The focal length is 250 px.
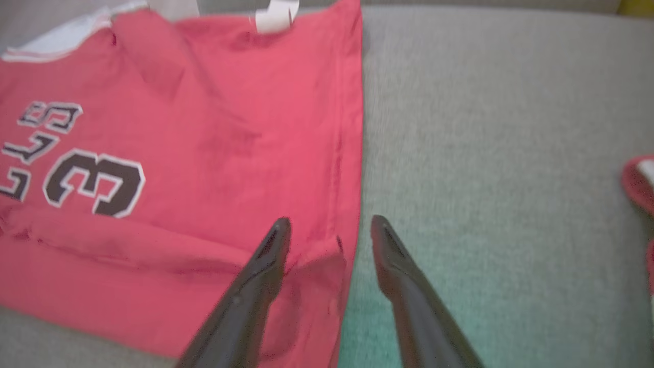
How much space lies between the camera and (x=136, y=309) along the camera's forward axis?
120 mm

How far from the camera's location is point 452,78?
0.16 m

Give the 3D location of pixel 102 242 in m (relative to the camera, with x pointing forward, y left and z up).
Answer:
(0.129, 0.118, -0.020)

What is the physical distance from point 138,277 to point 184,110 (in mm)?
104

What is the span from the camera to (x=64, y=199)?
6.19 inches

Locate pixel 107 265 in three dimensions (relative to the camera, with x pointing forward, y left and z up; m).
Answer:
(0.131, 0.118, -0.033)

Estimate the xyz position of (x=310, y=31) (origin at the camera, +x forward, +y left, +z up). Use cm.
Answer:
(17.9, 1.2, 12.5)

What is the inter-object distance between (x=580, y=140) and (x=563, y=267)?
0.07 meters

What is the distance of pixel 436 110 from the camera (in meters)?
0.15

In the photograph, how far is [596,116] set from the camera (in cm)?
13.8

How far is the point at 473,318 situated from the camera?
112 millimetres

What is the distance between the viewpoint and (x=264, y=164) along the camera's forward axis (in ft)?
0.47

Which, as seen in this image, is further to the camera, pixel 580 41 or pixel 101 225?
pixel 580 41

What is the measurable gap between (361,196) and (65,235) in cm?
16.6

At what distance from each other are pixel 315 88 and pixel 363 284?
0.398 feet

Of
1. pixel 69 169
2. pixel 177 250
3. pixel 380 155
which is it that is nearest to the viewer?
pixel 177 250

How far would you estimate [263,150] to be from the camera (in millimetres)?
147

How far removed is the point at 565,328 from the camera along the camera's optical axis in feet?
0.35

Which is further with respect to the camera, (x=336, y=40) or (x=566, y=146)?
(x=336, y=40)

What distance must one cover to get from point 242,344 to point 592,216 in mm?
166

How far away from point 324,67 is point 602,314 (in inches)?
7.79

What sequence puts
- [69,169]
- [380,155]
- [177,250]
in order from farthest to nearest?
[69,169] → [380,155] → [177,250]

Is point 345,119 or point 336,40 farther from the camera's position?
point 336,40
